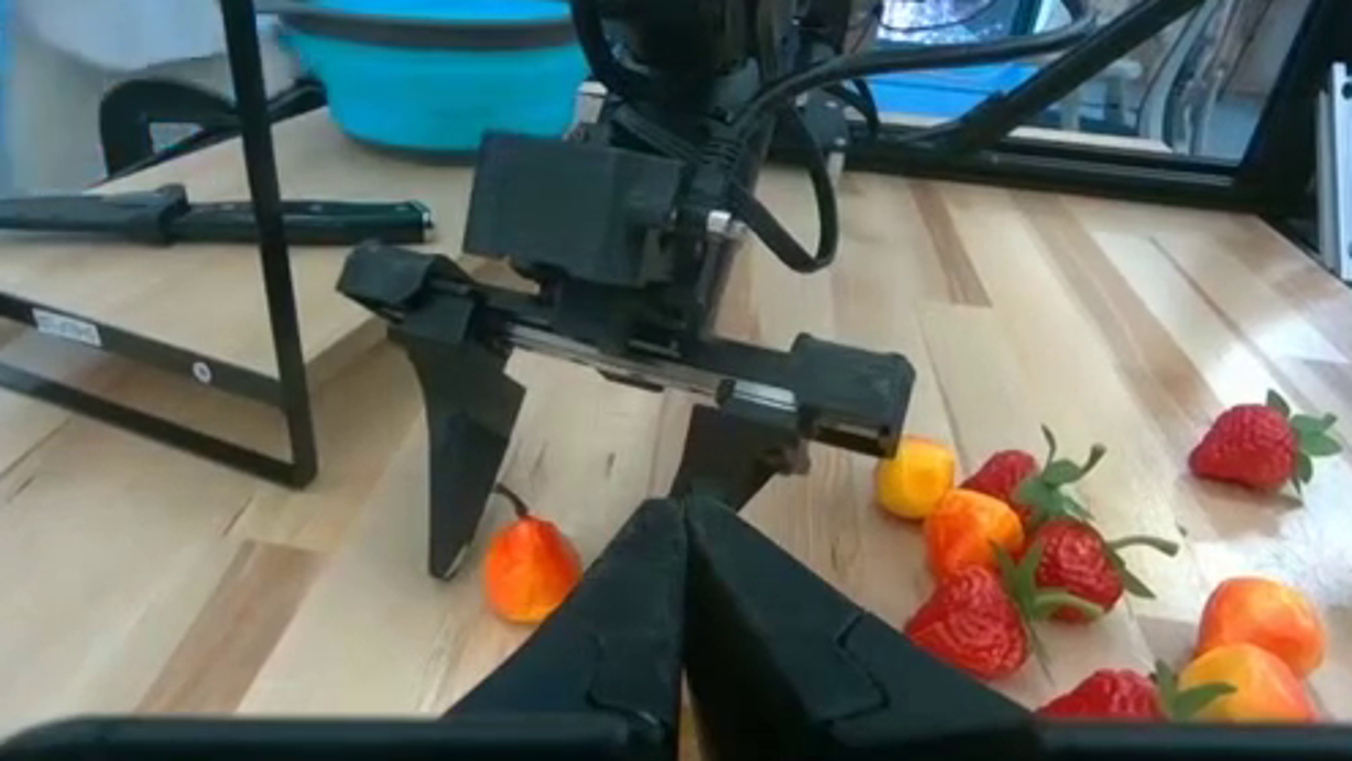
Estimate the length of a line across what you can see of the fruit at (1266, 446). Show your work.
Actual span: about 3.8 cm
Edge pixels: (1256, 489), (1278, 396)
Apparent span = sqrt((1278 - 1256)^2 + (489 - 396)^2) = 96 px
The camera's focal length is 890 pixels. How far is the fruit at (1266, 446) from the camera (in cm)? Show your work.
Distance from the camera = focal length * actual span / apparent span = 890 * 3.8 / 96 = 35.2 cm
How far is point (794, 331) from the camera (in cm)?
44.6
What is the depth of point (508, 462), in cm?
34.1
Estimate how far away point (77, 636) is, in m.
0.257
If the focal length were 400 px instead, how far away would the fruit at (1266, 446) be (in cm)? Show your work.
Distance from the camera = focal length * actual span / apparent span = 400 * 3.8 / 96 = 15.8 cm
